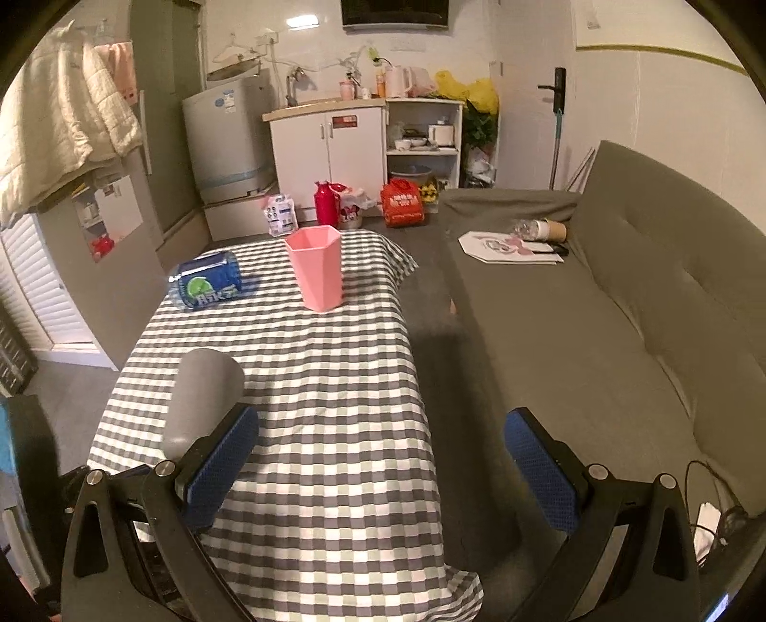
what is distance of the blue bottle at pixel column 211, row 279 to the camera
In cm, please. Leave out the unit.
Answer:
36.2
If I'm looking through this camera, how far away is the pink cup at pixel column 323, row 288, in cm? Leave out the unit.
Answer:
34.6
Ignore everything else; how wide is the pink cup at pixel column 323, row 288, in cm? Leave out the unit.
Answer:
5.5
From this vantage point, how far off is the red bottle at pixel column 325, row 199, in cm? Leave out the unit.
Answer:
143.0
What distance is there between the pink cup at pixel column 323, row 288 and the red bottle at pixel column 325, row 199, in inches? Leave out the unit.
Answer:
49.5
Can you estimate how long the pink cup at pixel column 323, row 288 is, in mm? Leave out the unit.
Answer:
108
